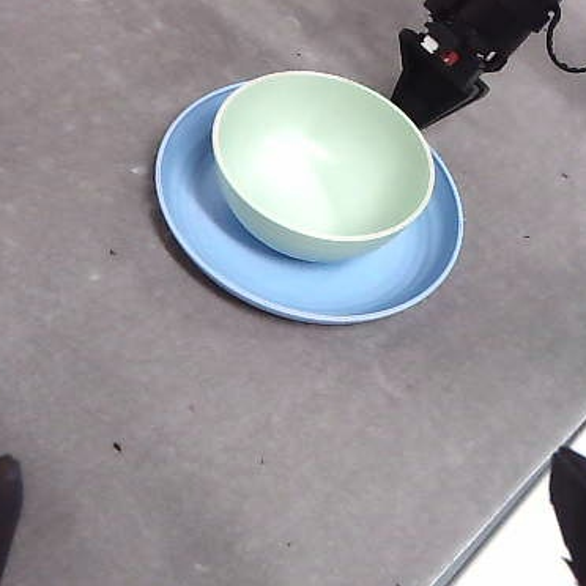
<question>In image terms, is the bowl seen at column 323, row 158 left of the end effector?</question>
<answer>no</answer>
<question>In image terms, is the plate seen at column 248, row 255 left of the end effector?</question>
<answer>yes</answer>
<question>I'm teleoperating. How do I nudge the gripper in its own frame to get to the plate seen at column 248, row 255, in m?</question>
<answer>Move the gripper 0.026 m left, 0.056 m down and 0.313 m forward.</answer>
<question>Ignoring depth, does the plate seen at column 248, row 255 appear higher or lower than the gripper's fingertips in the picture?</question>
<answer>In the picture, the plate seen at column 248, row 255 appears higher than the gripper's fingertips.</answer>
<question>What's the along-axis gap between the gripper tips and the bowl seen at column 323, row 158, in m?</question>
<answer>It's 0.382 m.</answer>
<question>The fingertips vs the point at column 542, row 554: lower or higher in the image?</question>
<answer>The fingertips are higher in the image.</answer>
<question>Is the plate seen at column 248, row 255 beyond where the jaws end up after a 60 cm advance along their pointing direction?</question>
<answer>no</answer>
